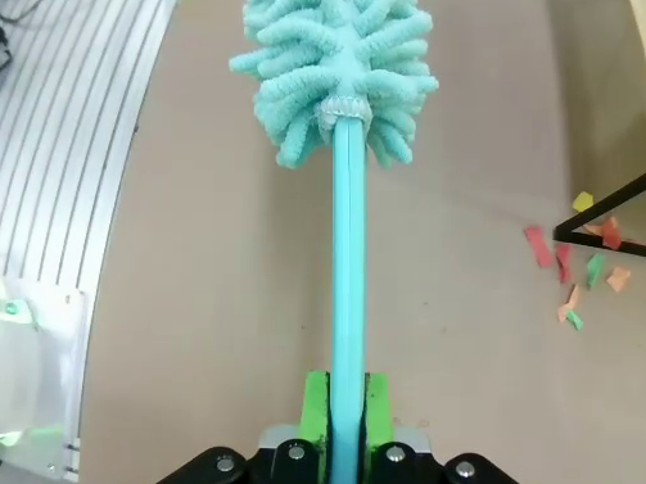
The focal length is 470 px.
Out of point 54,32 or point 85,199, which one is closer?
point 85,199

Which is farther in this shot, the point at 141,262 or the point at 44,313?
the point at 44,313

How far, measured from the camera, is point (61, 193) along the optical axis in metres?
0.532

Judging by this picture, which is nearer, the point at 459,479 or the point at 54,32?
the point at 459,479

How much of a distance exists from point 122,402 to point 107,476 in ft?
0.230

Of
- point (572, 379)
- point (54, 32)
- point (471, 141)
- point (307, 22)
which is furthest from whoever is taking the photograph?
point (54, 32)

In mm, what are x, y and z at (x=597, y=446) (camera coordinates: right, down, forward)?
(254, 184, 343)

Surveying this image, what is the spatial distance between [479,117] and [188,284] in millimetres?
305

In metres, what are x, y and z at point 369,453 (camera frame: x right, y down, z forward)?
(0.012, 0.054, 0.109)

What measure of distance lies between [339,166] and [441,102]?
0.323m

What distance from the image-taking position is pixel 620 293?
1.237ft

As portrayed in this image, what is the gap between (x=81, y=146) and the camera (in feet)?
1.801

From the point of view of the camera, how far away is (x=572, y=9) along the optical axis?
1.501 ft

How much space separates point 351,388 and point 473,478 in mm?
43

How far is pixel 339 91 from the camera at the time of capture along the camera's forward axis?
134mm

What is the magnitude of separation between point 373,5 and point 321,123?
0.046 metres

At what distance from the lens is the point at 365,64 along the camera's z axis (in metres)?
0.139

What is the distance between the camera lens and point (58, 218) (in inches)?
20.61

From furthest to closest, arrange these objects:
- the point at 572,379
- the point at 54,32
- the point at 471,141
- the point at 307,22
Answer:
1. the point at 54,32
2. the point at 471,141
3. the point at 572,379
4. the point at 307,22

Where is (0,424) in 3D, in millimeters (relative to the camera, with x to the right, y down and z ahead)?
(-342, 189, 378)

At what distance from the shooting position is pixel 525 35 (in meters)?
0.442

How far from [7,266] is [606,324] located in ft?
2.265

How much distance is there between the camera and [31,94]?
0.568 metres
